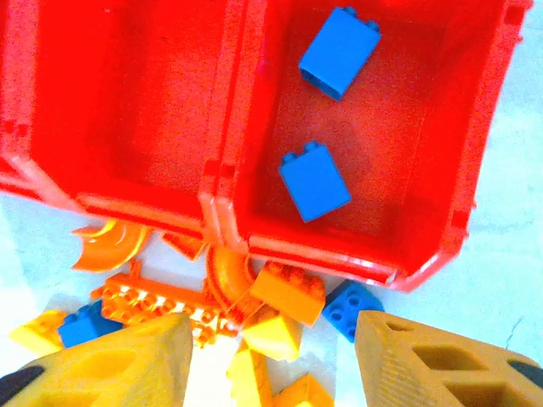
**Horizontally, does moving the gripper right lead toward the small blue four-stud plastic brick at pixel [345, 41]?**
Yes

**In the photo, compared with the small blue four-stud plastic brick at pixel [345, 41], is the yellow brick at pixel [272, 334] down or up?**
down

